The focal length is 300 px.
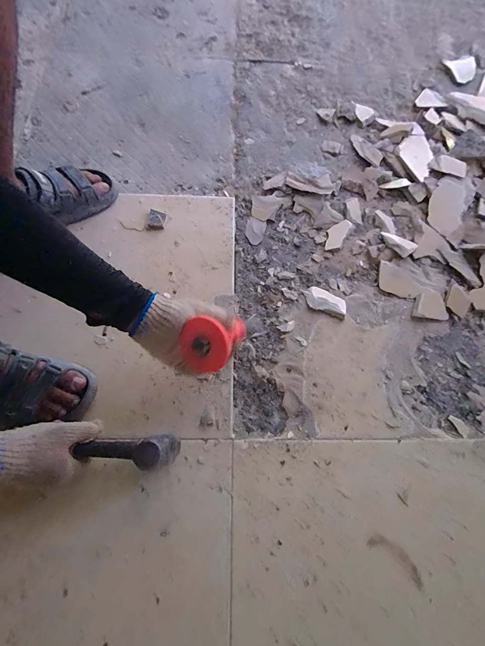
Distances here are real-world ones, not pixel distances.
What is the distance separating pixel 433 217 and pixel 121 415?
74.0 centimetres

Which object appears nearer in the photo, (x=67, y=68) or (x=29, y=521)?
(x=29, y=521)

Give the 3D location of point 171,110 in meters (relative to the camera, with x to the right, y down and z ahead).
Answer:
(-0.176, -0.526, 0.747)

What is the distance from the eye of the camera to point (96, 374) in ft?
1.67

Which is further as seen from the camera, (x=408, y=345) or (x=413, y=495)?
(x=408, y=345)

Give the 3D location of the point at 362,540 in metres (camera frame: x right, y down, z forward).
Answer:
(0.174, 0.316, 0.438)

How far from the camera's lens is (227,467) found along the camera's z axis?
0.47 meters

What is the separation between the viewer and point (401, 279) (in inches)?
23.70

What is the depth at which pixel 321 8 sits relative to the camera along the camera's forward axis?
923mm

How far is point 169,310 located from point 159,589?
0.38 metres

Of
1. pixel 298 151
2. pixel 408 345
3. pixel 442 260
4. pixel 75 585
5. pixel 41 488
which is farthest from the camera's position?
pixel 298 151

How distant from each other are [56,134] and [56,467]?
2.393 feet

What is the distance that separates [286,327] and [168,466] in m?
0.30

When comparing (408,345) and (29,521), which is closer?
(29,521)

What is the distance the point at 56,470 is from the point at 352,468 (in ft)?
1.39

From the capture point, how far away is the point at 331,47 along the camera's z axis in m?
0.88

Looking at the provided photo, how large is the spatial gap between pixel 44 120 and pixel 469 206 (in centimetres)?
100.3

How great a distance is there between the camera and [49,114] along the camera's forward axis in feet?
2.38

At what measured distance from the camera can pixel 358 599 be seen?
41.0cm

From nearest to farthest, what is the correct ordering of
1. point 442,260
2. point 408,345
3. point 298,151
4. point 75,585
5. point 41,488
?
point 75,585, point 41,488, point 408,345, point 442,260, point 298,151

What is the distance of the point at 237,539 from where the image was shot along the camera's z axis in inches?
16.99

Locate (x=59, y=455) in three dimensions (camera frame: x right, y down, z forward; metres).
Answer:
(-0.239, 0.173, 0.396)

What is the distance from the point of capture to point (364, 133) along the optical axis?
75.7 cm
